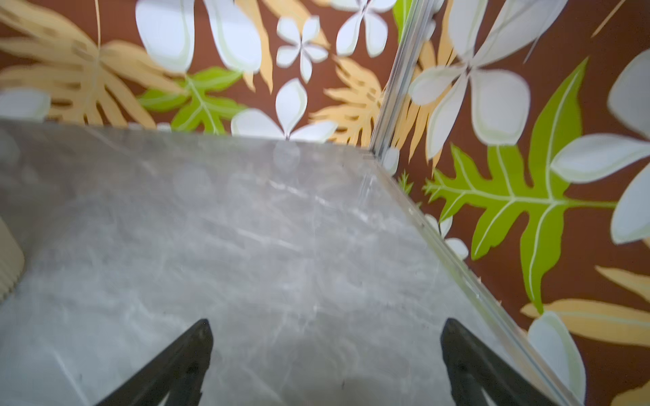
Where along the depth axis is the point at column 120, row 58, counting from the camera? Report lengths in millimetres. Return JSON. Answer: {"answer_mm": 367}
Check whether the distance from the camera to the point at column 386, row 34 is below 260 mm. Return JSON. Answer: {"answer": false}
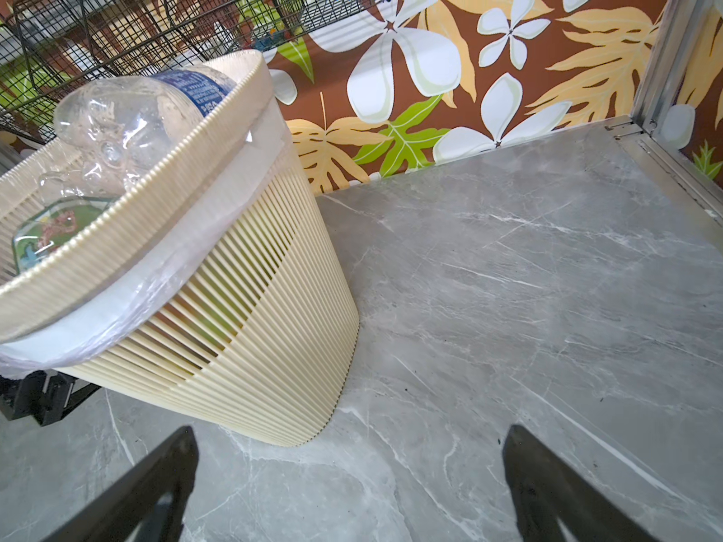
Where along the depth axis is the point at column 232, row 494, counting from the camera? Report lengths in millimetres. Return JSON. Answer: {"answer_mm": 331}
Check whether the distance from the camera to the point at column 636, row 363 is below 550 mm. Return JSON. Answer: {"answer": true}
